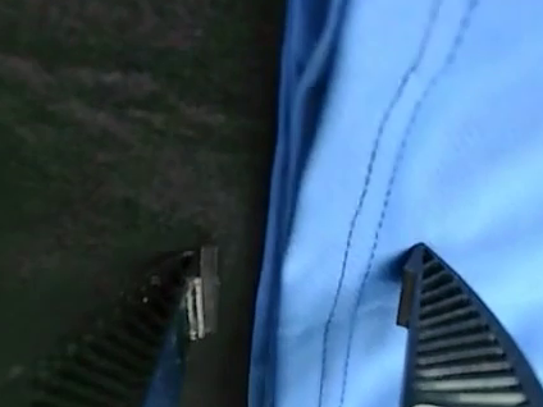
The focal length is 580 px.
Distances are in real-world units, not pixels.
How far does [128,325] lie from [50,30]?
0.056 metres

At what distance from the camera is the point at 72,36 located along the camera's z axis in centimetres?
10.8

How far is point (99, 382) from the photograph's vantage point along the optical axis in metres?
0.087

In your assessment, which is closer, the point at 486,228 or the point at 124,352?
the point at 124,352

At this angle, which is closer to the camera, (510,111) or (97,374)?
(97,374)

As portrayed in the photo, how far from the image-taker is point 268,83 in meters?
0.114

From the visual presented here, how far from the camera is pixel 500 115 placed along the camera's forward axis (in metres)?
0.121

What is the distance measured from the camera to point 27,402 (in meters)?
0.081

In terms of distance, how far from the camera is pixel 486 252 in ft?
0.438

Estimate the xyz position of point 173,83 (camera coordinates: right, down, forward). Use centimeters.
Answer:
(-1.9, -2.3, 11.3)

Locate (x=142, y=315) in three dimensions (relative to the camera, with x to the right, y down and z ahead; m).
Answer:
(-0.022, 0.019, 0.102)

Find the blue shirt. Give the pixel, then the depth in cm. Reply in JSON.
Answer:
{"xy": [506, 113], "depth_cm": 12.1}

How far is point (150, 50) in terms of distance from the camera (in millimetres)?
110

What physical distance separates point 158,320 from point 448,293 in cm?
5.2

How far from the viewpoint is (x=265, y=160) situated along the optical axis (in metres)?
0.123

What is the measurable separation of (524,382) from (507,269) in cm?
5.4

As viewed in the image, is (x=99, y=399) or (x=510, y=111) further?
(x=510, y=111)
